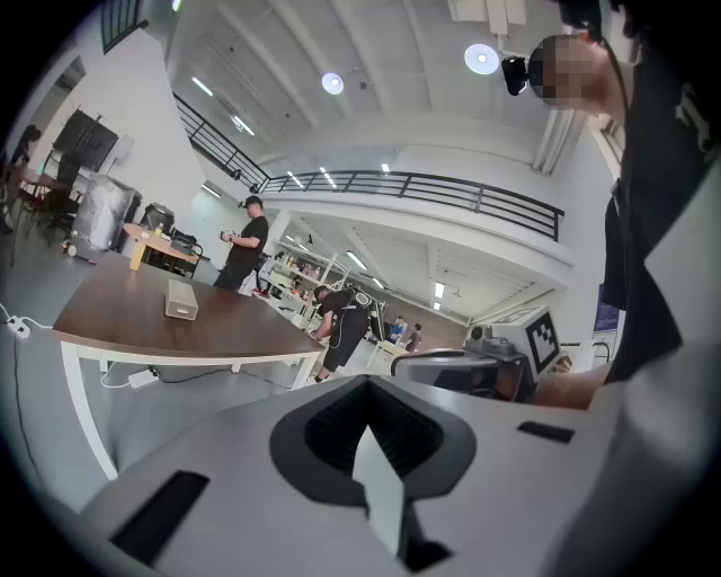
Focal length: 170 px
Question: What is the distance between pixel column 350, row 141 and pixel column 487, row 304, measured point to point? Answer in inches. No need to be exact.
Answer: 237 in

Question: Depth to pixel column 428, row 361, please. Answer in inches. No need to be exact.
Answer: 6 in

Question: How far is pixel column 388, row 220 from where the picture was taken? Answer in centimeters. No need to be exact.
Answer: 243 cm

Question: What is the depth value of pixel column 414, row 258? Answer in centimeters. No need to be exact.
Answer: 403 cm

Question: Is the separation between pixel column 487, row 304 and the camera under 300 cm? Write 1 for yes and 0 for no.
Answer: 0

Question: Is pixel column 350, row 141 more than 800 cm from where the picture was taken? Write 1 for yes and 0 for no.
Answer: 0

